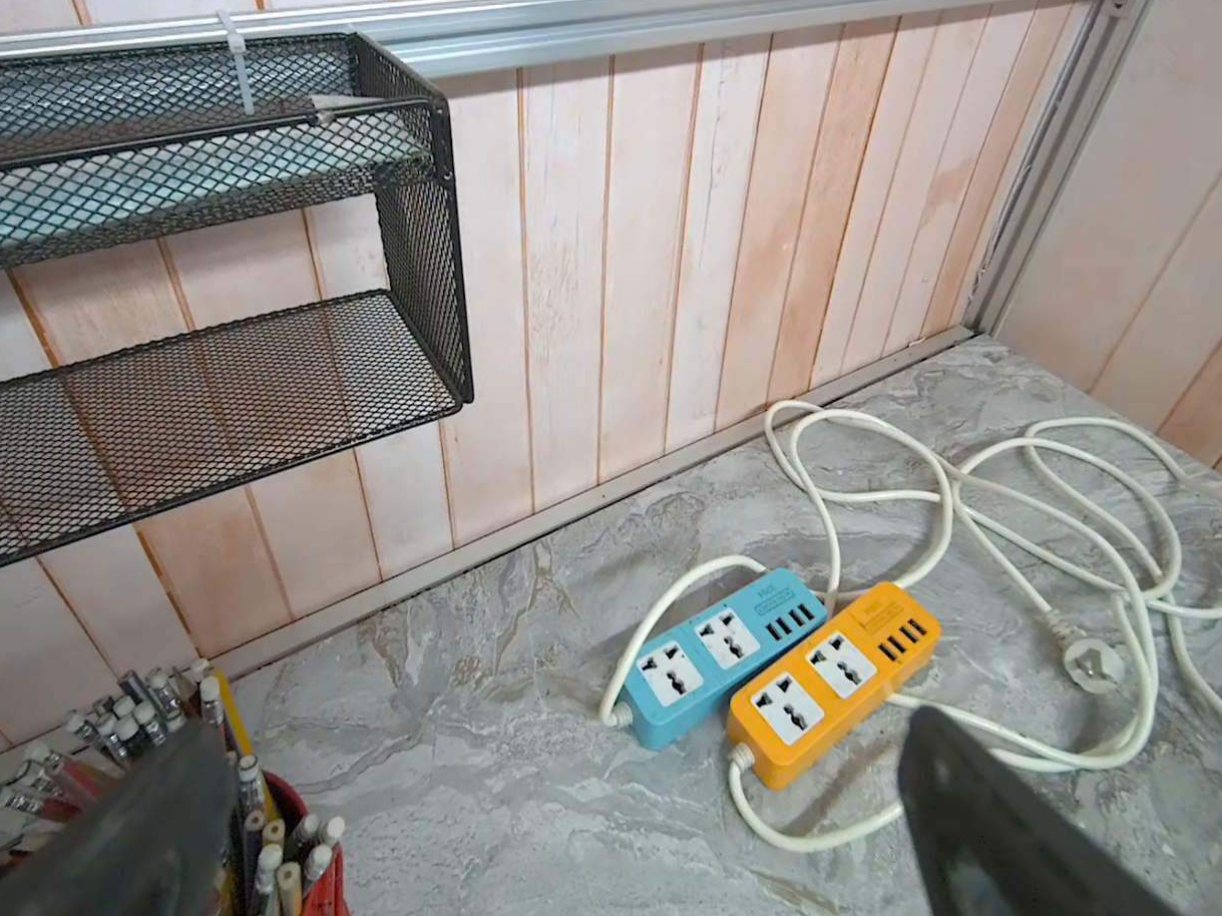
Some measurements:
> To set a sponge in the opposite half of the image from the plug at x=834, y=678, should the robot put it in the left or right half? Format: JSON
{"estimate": "left"}
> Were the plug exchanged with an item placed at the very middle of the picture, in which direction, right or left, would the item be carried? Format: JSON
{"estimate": "right"}
